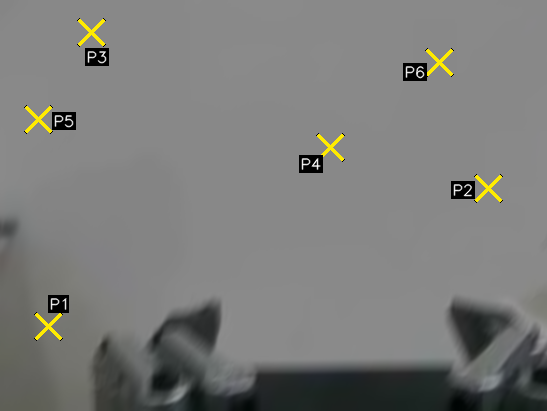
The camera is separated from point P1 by 677 millimetres.
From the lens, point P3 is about 653 millimetres away.
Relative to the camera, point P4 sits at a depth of 641 millimetres.
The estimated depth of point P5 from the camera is 665 millimetres.
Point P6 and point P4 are 154 millimetres apart.
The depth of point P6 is 623 millimetres.
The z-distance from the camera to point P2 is 631 millimetres.
